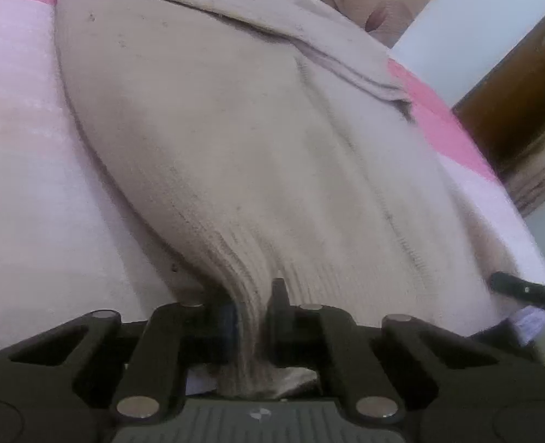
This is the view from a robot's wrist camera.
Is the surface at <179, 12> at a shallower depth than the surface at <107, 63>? No.
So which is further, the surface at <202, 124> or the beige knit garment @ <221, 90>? The beige knit garment @ <221, 90>.
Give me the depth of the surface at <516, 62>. 99.5 centimetres.
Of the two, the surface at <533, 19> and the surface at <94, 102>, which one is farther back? The surface at <533, 19>.
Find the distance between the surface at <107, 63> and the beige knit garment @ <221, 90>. 8.1 centimetres.
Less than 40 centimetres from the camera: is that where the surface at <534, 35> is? No.
